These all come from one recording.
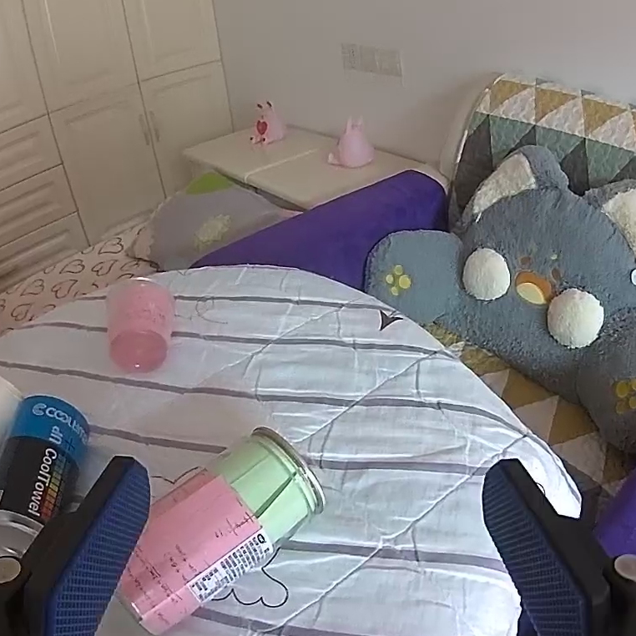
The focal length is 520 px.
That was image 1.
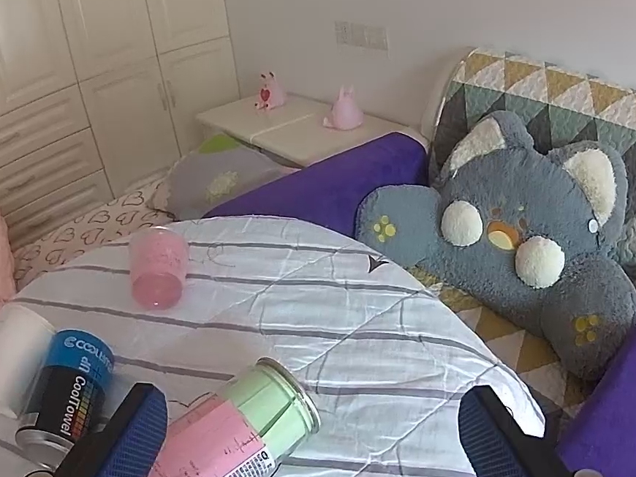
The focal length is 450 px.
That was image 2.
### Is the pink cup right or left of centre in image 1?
Left.

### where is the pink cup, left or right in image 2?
Left.

